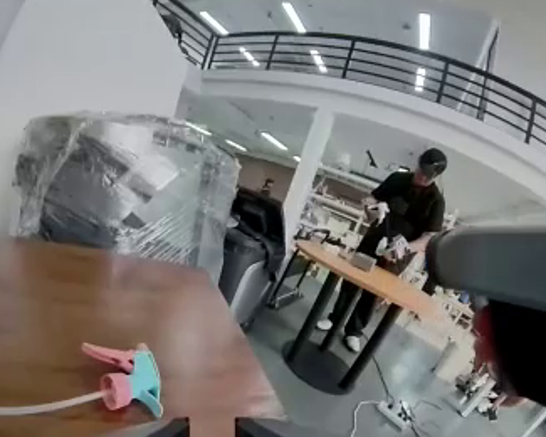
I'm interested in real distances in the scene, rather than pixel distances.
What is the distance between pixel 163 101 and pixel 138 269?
2.298 metres

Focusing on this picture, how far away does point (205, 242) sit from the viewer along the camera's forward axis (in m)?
0.881

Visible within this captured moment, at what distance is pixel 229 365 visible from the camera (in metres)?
0.274

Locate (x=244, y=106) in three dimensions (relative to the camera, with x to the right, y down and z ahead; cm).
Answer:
(-43.4, -195.8, 448.7)

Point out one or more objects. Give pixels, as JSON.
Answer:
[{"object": "person", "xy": [412, 236]}]

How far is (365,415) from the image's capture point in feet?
4.221

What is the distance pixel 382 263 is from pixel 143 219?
1.640m

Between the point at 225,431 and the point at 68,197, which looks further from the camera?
the point at 68,197

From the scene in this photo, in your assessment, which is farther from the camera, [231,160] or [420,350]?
[420,350]

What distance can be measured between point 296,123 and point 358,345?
359.8 centimetres

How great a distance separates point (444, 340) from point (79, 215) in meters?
4.400

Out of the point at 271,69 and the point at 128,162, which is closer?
the point at 128,162

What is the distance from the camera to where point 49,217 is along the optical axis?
55.1cm

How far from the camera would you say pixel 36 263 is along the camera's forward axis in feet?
0.987

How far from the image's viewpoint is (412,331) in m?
3.400

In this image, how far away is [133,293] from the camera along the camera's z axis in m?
0.343

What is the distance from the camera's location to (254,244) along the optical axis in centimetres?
139.5

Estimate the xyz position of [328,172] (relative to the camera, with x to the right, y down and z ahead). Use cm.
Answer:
(87.8, -74.0, 423.2)
